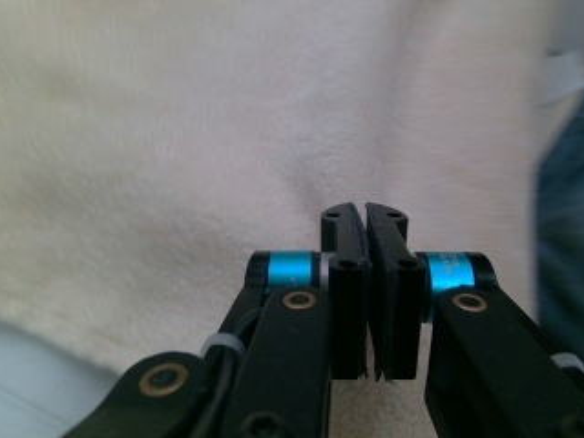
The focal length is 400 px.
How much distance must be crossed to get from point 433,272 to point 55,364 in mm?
107

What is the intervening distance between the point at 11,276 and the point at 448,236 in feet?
0.509

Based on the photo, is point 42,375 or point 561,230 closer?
point 42,375

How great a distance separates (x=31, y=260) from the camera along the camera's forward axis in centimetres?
12.1

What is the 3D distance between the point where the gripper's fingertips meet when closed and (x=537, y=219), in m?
0.194

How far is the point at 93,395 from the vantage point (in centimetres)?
11.2

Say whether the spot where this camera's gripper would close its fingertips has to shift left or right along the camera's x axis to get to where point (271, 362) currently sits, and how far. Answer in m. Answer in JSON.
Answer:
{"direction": "left", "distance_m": 0.021}

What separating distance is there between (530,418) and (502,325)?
2.0 centimetres

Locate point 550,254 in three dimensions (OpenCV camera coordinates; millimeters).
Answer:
(153, 21, 222)

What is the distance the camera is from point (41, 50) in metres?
0.177

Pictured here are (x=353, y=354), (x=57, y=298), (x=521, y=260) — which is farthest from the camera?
(x=521, y=260)

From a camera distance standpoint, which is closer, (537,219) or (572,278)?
(572,278)

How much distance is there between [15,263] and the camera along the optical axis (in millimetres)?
119

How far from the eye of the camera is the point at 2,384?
0.372ft

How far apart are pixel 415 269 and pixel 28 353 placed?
111mm

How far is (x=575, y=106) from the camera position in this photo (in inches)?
11.13

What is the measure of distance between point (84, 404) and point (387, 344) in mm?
88

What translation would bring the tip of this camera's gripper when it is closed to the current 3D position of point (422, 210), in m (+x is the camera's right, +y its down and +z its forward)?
(0.039, -0.011, 0.057)

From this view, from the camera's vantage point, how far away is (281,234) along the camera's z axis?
141mm

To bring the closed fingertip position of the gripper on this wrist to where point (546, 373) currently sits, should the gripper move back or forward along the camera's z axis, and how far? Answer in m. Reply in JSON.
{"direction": "back", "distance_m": 0.061}

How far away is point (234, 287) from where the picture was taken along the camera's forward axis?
0.428 feet

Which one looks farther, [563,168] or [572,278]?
[563,168]

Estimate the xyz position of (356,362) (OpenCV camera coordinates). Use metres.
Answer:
(0.013, 0.029, 0.081)

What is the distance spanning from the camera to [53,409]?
0.373 ft

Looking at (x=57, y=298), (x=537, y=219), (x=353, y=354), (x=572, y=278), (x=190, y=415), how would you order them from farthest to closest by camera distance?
(x=537, y=219)
(x=572, y=278)
(x=57, y=298)
(x=353, y=354)
(x=190, y=415)

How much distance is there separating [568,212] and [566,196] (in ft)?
0.066

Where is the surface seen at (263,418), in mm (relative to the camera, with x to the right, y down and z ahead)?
(-3, 24, 48)
